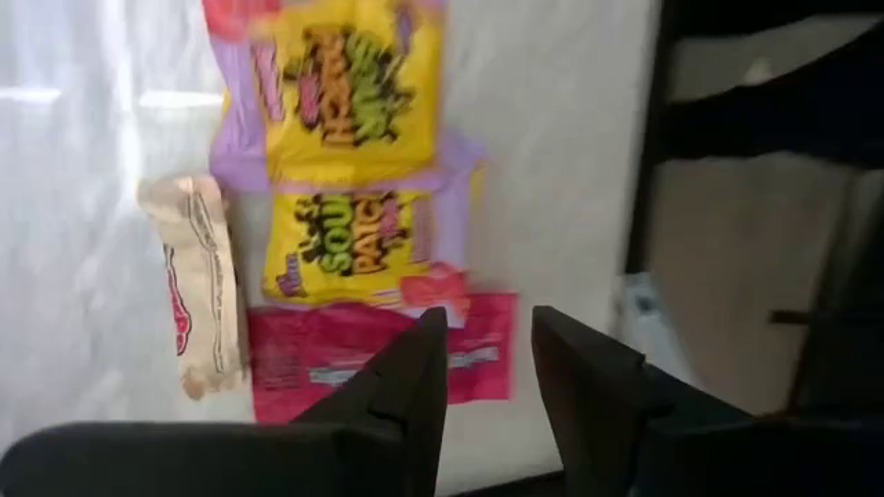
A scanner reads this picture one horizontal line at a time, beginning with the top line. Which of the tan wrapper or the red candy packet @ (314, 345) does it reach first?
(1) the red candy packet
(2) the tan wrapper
(2) the tan wrapper

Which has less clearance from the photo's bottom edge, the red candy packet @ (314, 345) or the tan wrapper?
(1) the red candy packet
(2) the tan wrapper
(1) the red candy packet

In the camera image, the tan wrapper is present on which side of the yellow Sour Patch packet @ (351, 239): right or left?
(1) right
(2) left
(2) left

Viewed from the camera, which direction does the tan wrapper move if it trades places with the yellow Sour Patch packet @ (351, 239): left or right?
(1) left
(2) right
(2) right

